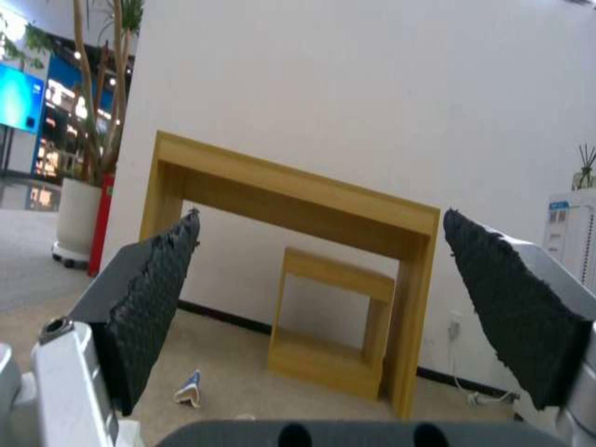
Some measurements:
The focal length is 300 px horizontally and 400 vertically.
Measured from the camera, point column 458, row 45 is 2.04 m away.
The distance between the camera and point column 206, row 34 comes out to 2.02 m.
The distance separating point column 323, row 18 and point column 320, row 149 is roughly 0.67 m.
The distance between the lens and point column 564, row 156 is 2.04 m.
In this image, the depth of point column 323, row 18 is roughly 2.03 m.
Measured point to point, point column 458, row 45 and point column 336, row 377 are 1.82 m apart.
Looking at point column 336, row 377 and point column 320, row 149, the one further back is point column 320, row 149.
